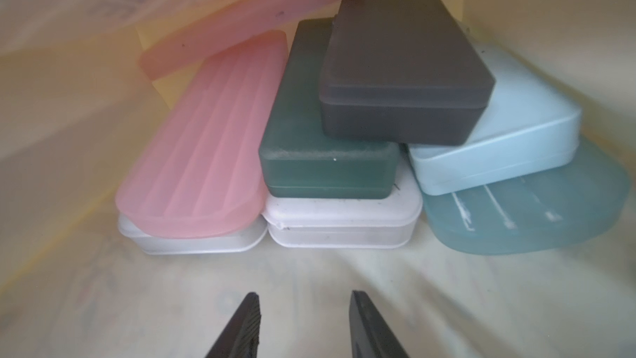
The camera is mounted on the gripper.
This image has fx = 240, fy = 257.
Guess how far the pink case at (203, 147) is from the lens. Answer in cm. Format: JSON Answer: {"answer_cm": 16.0}
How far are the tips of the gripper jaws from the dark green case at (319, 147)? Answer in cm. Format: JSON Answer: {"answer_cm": 6.5}
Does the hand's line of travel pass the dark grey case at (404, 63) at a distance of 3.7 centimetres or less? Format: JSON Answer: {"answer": false}
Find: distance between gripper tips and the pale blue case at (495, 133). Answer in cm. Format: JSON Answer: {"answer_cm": 11.7}
